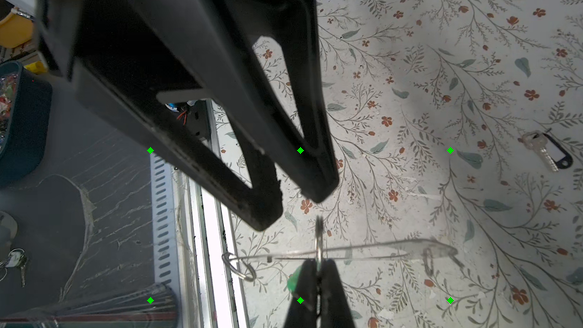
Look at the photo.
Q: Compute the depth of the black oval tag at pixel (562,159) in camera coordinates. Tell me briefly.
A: It's about 30 centimetres away.
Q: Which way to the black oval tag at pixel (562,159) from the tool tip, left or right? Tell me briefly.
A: I'd say right.
